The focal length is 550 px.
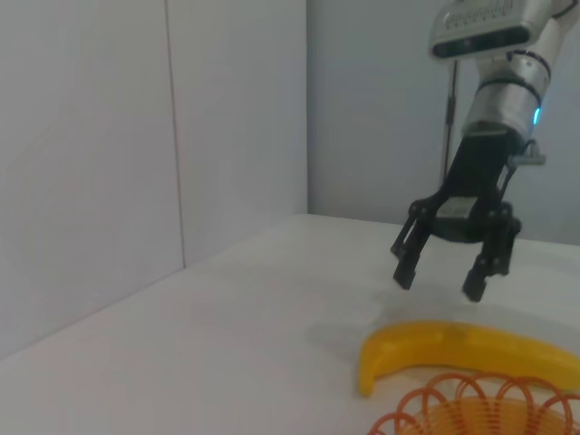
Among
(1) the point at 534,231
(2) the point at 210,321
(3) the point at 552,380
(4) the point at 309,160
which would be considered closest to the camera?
(3) the point at 552,380

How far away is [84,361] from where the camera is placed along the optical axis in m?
0.496

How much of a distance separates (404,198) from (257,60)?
1.135 ft

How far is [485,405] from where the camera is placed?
0.367 m

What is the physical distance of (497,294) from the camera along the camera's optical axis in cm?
63.3

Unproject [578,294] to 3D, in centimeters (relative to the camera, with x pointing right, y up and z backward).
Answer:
(33.3, -8.4, -63.0)

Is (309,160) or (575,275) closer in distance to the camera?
(575,275)

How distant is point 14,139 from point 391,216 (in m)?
0.654

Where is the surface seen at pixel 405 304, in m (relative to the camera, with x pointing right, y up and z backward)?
(0.133, -0.093, -0.606)

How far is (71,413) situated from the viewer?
419mm

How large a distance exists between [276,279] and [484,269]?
29.3 centimetres

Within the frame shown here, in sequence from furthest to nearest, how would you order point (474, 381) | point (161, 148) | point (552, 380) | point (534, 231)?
point (534, 231) > point (161, 148) > point (552, 380) > point (474, 381)

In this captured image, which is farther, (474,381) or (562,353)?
(562,353)

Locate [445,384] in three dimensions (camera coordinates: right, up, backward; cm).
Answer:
(13.0, -13.3, -44.7)

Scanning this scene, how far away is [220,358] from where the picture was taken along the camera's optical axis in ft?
1.629

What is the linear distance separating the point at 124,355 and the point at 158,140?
0.263 m

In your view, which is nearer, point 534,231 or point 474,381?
point 474,381

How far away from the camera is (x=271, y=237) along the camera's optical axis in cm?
86.1

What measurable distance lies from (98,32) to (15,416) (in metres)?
0.363

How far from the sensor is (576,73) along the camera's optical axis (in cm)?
80.4

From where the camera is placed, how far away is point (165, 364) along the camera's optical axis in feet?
1.598

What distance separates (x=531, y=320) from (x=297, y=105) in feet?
1.797

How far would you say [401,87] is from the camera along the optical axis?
91.8 cm
